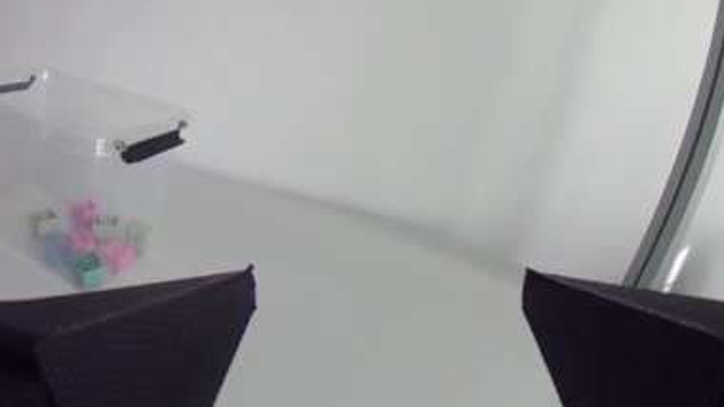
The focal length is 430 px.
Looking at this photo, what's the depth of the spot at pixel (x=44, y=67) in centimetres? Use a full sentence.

Looking through the camera, the spot at pixel (x=44, y=67) is about 70.6 cm away.

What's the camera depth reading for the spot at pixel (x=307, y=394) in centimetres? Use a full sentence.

Looking through the camera, the spot at pixel (x=307, y=394) is about 36.3 cm away.

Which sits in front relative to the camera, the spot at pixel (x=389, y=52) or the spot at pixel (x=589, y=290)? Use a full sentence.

The nearer to the camera, of the spot at pixel (x=389, y=52) and the spot at pixel (x=589, y=290), is the spot at pixel (x=589, y=290).

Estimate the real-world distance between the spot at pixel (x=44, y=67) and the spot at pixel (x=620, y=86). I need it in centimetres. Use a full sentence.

The 3D distance between the spot at pixel (x=44, y=67) and the spot at pixel (x=620, y=86) comes to 119.5 cm.

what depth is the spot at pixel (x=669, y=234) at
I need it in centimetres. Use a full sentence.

The camera is separated from the spot at pixel (x=669, y=234) by 57.7 cm.

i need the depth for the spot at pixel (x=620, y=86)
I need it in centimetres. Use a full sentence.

As far as I can tell, the spot at pixel (x=620, y=86) is 73.0 cm from the camera.

